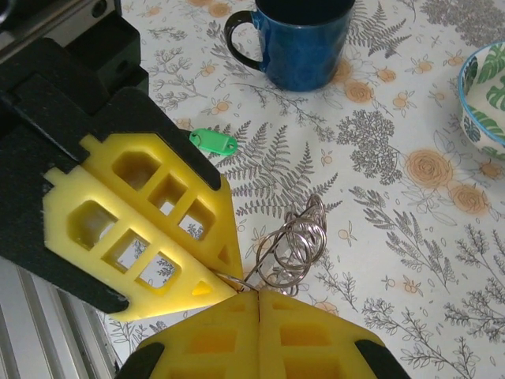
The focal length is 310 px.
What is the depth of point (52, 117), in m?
0.074
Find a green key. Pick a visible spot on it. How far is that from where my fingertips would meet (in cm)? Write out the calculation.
Where the fingertips would meet: at (258, 306), depth ≈ 9.3 cm
Green key: at (213, 143), depth ≈ 30.5 cm
Ahead = object depth - fingertip depth = 30.5 - 9.3 = 21.2 cm
Right of the fingertips ≈ -4.2 cm
Down from the fingertips ≈ -8.1 cm
Total distance = sqrt(ahead^2 + right^2 + down^2) = sqrt(21.2^2 + (-4.2)^2 + (-8.1)^2) = 23.1 cm
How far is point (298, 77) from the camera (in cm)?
30.6
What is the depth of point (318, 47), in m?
0.272
